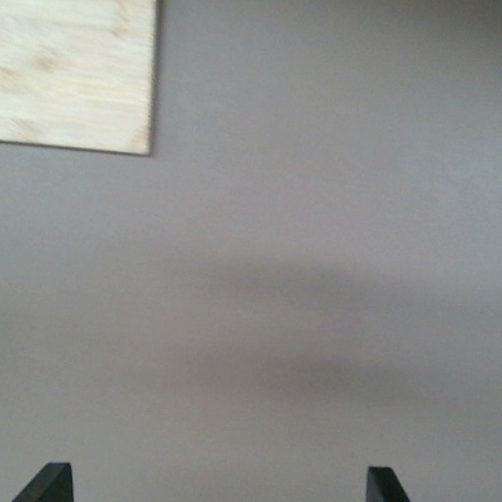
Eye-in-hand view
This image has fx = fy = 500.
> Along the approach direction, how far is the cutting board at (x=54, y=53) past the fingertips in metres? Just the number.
0.261
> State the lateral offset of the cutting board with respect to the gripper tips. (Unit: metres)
0.149 left
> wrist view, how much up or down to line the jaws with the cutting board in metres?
0.223 up
